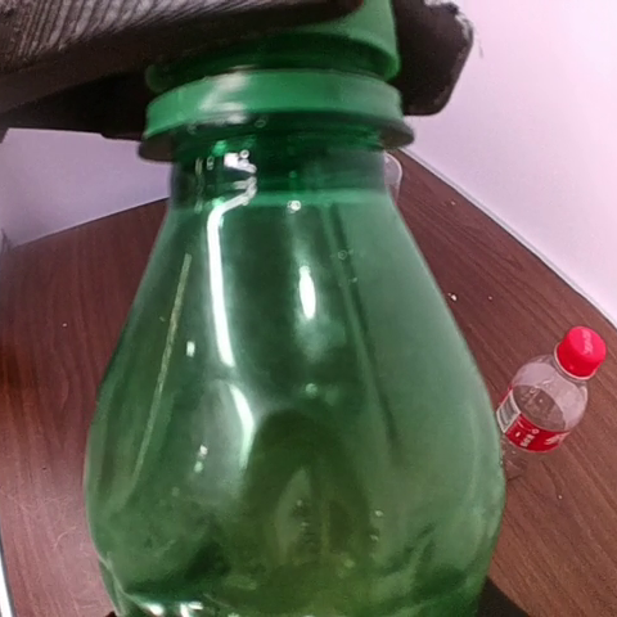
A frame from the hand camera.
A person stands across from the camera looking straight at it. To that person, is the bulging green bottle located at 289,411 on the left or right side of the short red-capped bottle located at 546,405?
right
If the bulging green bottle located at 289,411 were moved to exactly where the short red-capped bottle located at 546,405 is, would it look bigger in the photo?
no
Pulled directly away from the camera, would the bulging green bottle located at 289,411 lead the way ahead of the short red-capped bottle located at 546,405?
no
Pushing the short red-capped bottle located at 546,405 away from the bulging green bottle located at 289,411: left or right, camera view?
right
